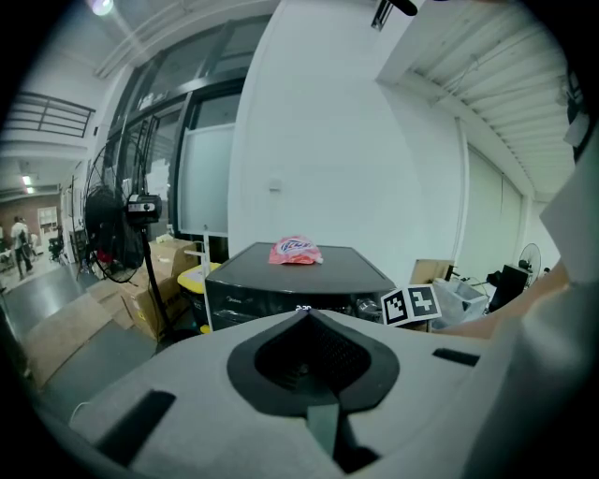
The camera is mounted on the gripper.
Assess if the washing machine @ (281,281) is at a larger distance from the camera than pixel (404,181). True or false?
False.
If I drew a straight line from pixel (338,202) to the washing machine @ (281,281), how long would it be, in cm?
81.8 cm.
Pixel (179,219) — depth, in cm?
136.1 cm.
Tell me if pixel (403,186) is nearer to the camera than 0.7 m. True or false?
False.
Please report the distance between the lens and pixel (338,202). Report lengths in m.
1.028 m.
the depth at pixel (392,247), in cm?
110.3 cm.
